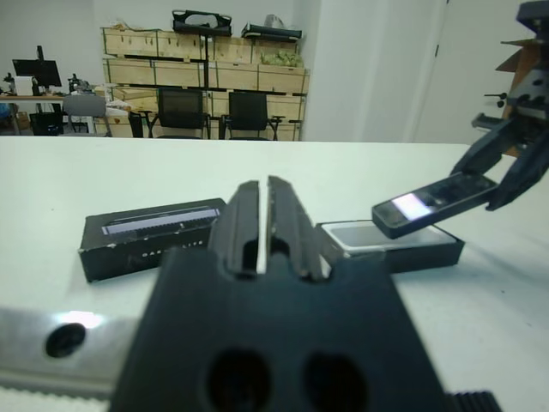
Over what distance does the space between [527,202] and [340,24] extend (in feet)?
5.569

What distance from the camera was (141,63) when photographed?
1.713 m

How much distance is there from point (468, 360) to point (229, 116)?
6.274 feet

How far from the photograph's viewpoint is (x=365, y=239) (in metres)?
0.214

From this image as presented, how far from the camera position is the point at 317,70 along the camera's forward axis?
67.46 inches

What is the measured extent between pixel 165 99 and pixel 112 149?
138.8 cm

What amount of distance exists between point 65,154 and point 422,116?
207.0cm

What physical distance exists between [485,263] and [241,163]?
0.379 meters

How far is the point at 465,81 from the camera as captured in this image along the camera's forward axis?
4.824ft

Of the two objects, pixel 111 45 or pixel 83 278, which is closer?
pixel 83 278

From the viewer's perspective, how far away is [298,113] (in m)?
1.927

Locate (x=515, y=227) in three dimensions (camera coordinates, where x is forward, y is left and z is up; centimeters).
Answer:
(30.0, -30.7, -2.4)

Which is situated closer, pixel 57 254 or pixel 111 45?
pixel 57 254

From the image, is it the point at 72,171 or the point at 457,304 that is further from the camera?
the point at 72,171

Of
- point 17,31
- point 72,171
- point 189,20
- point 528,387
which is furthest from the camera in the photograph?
point 17,31

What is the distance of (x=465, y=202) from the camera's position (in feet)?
0.654

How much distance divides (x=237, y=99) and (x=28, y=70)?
1615 mm

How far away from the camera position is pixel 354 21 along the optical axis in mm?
1599

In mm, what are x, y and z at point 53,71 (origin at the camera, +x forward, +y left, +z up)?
(1937, 1632, 1064)

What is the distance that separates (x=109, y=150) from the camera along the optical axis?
0.524 metres

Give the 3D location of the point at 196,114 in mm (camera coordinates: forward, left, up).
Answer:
(1811, 468, 666)

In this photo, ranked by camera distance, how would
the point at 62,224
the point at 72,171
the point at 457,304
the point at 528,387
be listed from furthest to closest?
the point at 72,171 > the point at 62,224 > the point at 457,304 > the point at 528,387

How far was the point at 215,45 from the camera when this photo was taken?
1.723m
